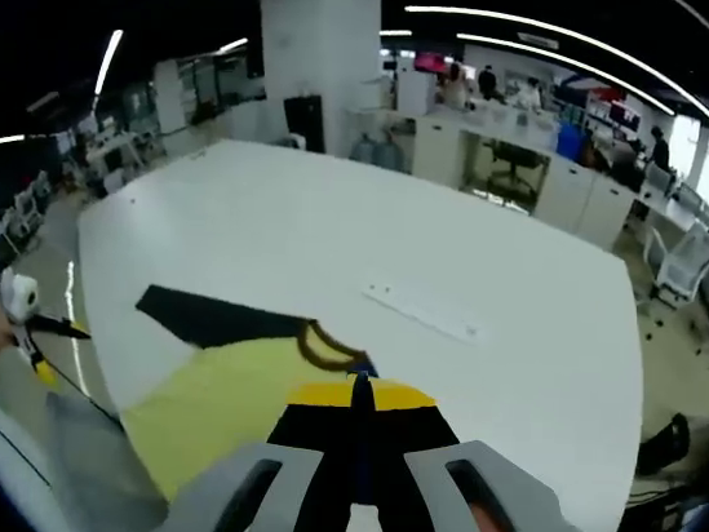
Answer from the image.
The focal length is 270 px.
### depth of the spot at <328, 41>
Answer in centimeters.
208.3

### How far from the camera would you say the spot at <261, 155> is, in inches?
52.0

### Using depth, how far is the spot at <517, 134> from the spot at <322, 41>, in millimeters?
2080

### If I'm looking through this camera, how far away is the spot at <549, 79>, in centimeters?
384.7

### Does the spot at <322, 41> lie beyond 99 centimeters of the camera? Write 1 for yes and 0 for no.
1

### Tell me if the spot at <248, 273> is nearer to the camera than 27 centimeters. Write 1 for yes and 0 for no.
0

